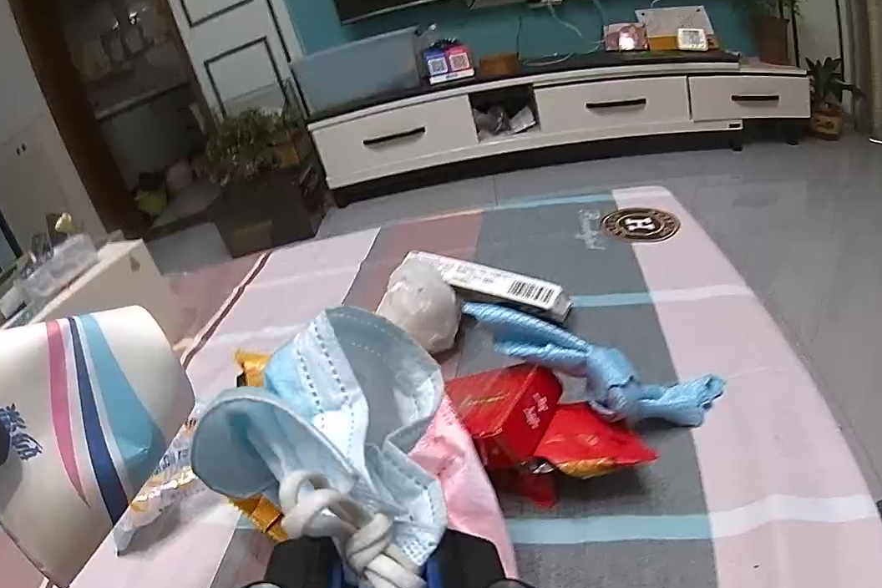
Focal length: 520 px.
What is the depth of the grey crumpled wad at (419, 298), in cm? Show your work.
Real size ≈ 6.2 cm
Edges: (390, 276), (459, 328)
Apparent size = √((459 - 390)² + (328 - 276)²) = 86 px
Depth = focal length · real size / apparent size = 520 · 6.2 / 86 = 37.5 cm
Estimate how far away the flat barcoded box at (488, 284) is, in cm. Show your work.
Real size ≈ 12.9 cm
Edges: (402, 261), (572, 307)
Apparent size = √((572 - 402)² + (307 - 261)²) = 176 px
Depth = focal length · real size / apparent size = 520 · 12.9 / 176 = 38.1 cm
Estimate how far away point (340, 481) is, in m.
0.092
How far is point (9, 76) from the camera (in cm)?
201.8
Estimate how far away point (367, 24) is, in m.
1.777
